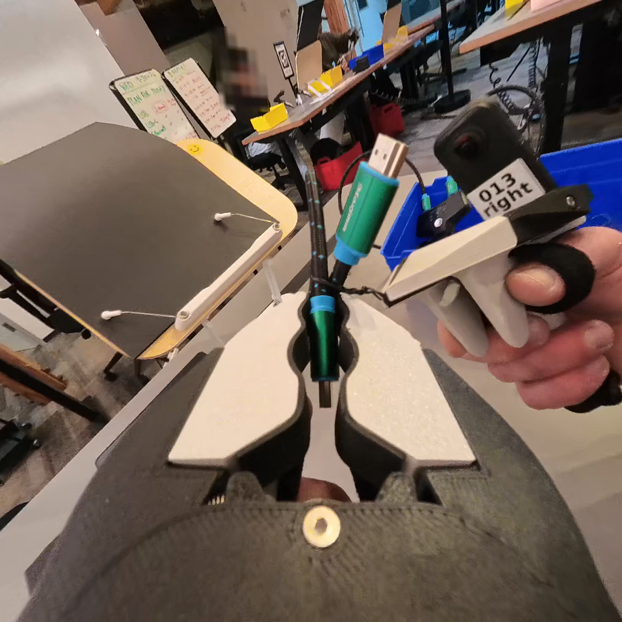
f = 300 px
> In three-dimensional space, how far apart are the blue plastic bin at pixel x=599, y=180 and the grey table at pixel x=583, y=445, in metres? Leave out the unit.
0.396
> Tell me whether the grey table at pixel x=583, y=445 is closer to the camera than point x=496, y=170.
no
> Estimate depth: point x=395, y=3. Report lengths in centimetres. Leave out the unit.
279.8
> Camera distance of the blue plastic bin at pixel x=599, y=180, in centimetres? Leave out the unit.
42.3
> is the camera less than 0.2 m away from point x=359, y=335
yes
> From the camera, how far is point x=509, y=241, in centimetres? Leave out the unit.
12.4
